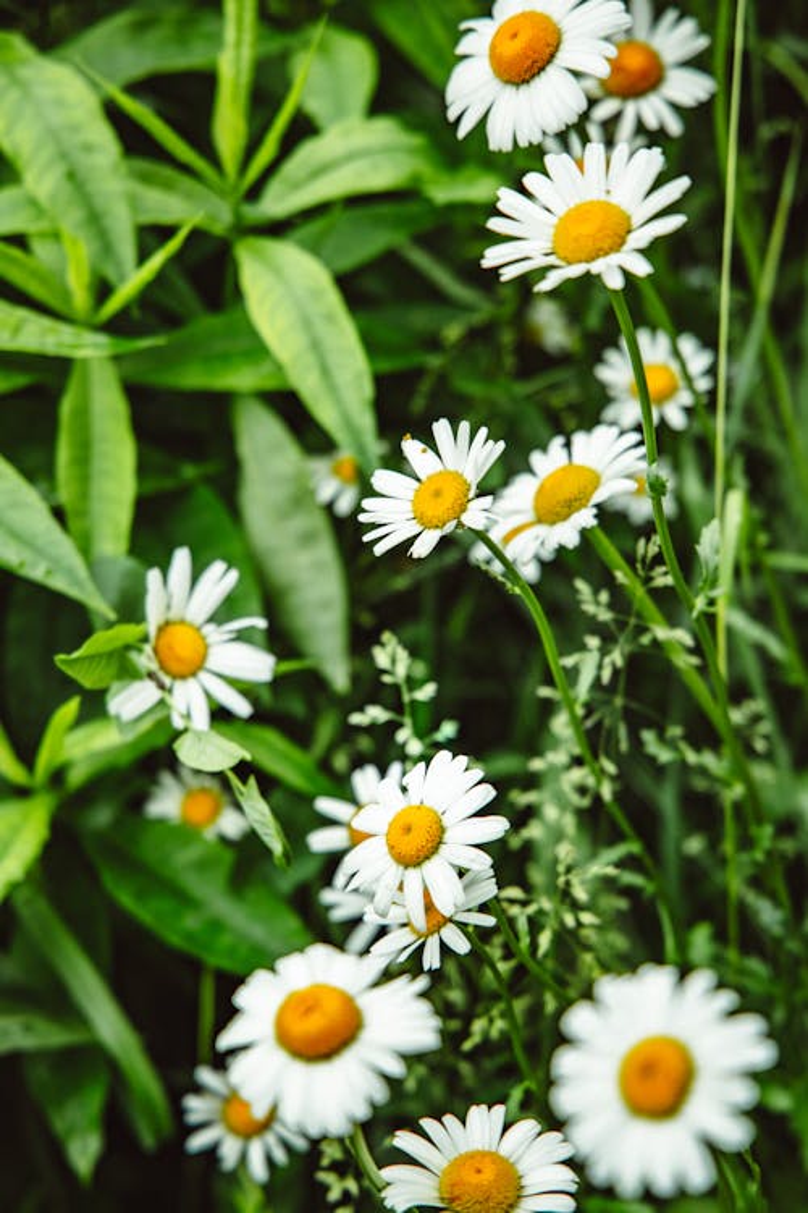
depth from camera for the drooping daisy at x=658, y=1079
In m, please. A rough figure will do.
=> 0.33m, roughly.
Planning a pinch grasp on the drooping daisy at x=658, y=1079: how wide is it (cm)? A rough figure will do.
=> Approximately 4cm.
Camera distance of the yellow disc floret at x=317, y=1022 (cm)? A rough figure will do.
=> 38cm or so.
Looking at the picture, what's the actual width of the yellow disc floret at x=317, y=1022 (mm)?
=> Probably around 17mm.
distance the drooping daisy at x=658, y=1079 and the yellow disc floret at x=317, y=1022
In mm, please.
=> Estimated: 78mm.
